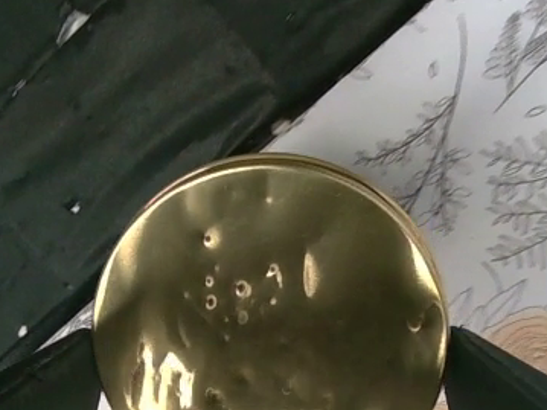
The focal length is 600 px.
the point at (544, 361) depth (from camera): 19.4 cm
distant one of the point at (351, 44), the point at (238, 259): the point at (351, 44)
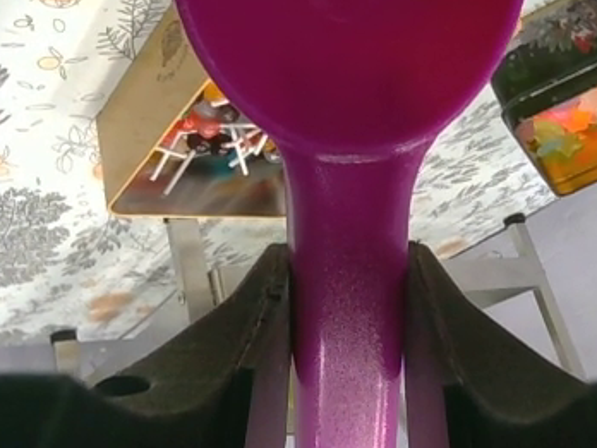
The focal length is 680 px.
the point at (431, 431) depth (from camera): 8.2 cm
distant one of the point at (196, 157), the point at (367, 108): the point at (196, 157)
